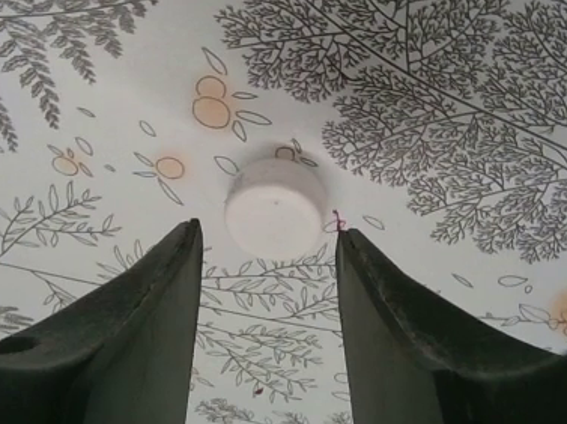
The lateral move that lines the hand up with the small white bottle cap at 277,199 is 0.2 cm right.
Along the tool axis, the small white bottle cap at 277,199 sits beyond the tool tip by 1.9 cm.
